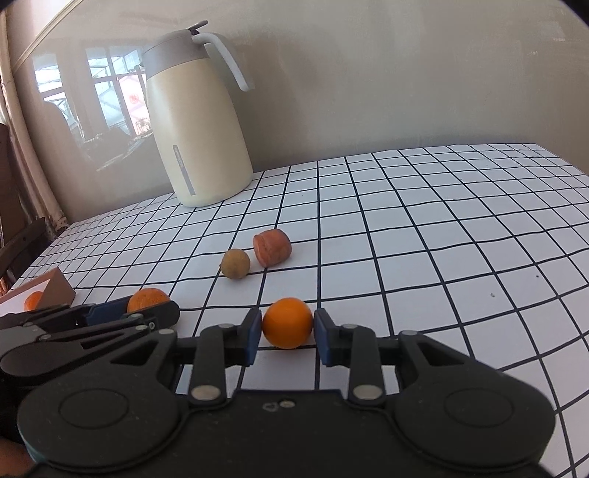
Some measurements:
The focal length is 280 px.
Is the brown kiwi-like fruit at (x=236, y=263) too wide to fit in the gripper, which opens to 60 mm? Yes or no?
no
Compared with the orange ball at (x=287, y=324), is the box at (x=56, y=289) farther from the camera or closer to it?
farther
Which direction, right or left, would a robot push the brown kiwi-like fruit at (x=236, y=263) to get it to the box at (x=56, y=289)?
left
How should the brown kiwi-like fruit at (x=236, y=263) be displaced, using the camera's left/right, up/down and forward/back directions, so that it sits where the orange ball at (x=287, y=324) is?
right 43 mm / down 26 mm / back 94 mm
